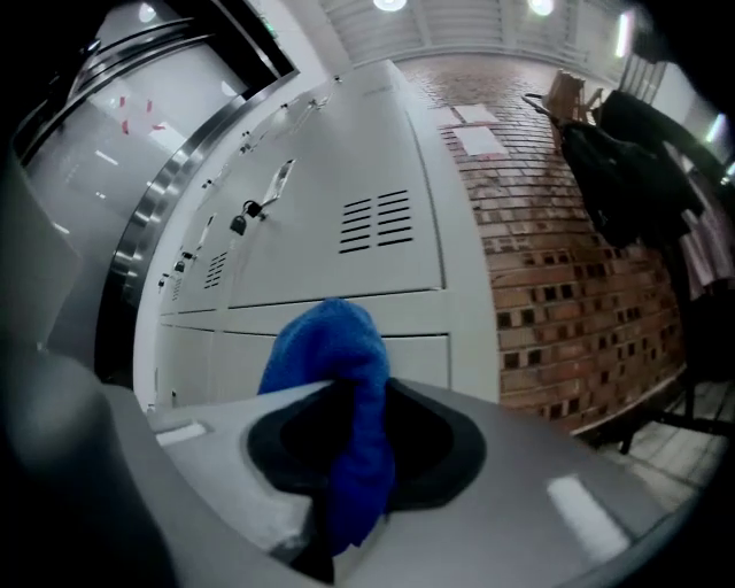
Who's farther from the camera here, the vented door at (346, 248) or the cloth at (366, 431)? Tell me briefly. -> The vented door is further away.
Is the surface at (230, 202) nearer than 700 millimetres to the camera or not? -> yes
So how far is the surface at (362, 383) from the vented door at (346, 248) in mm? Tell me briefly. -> Roughly 112 millimetres.
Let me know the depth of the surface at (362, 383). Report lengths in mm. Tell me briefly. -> It's 96 millimetres away.
